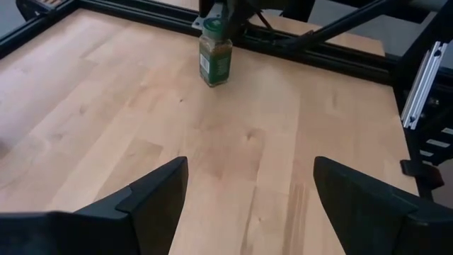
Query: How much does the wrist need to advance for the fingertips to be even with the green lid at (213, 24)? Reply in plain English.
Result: The forward offset of the green lid at (213, 24) from the gripper's fingertips along the tool axis is 29 centimetres.
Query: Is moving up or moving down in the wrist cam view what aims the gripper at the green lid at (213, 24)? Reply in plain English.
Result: To point right at the green lid at (213, 24), the image-frame shift for the gripper is up.
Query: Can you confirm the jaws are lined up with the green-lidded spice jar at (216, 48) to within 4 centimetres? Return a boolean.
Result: false
